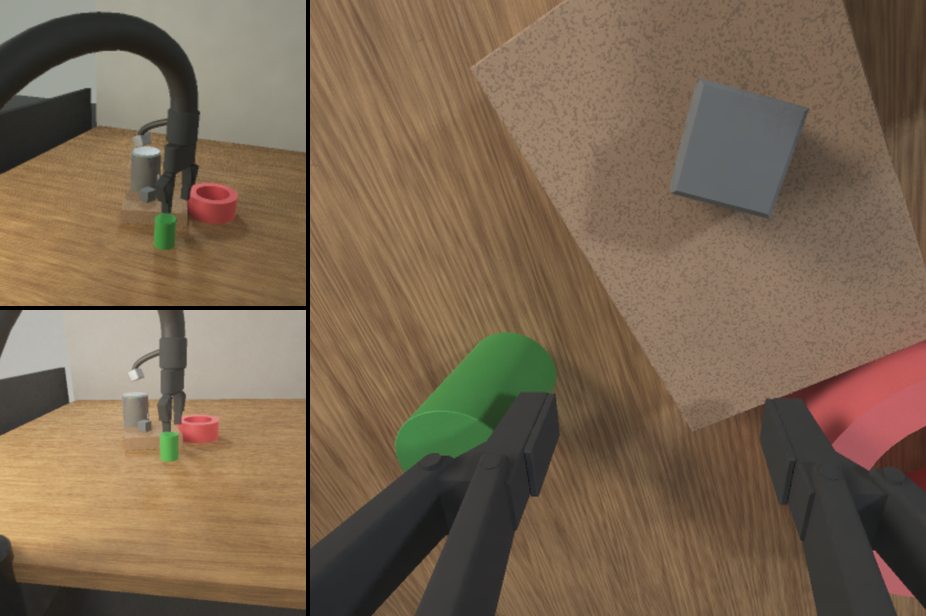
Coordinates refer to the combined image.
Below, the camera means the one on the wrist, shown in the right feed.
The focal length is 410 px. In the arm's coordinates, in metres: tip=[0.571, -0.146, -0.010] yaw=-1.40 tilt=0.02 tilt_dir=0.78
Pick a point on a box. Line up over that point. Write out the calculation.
Box: at (700, 262)
Where the gripper would land: (661, 343)
Error right in the picture ≈ 0.012 m
Error up in the picture ≈ 0.048 m
Picture right, in the arm's axes = (cos(yaw), sin(yaw)) = (cos(-1.40), sin(-1.40)) = (0.170, -0.985)
Picture up, in the arm's axes = (-sin(yaw), cos(yaw)) = (0.985, 0.170)
Move = error right · picture right + error up · picture up = 0.012 · (0.170, -0.985) + 0.048 · (0.985, 0.170) = (0.049, -0.004) m
New position = tip + move = (0.571, -0.146) + (0.049, -0.004) = (0.620, -0.150) m
Distance to move = √(0.049² + (-0.004)²) = 0.049 m
Lined up already (within 0.02 m)? 0.049 ≥ 0.02, so no
